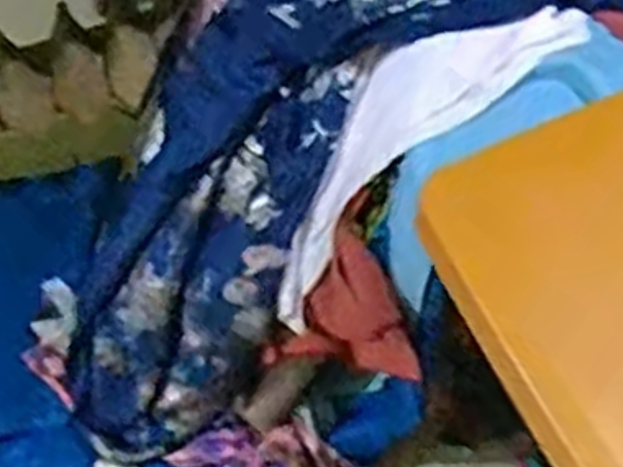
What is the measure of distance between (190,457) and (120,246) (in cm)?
29.3

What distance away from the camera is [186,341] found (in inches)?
48.83

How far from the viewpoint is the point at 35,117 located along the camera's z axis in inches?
60.20

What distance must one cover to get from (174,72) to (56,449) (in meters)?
0.522

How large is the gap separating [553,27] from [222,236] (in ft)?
1.448

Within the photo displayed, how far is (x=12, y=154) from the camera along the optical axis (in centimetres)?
157.8

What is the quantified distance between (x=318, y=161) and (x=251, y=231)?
4.62 inches

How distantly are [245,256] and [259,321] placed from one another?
0.317 ft

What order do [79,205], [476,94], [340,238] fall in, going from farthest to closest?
[79,205] > [340,238] > [476,94]

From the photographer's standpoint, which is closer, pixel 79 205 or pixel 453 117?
pixel 453 117

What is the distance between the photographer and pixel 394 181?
3.250ft

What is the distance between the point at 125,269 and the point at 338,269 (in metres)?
0.320

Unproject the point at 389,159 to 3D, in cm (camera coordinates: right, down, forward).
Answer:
(7.6, -7.2, 99.4)

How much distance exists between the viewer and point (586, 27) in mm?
934

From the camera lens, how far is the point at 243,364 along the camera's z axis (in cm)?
128.1

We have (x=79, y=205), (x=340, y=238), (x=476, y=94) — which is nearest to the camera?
(x=476, y=94)

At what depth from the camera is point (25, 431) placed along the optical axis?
1.407 metres

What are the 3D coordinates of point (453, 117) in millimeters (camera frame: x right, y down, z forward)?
(134, -110, 960)

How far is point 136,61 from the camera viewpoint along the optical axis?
4.859 ft

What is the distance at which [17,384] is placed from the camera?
1440 millimetres

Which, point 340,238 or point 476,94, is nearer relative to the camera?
point 476,94

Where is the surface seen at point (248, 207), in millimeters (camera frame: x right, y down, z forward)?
(-68, -29, 1127)
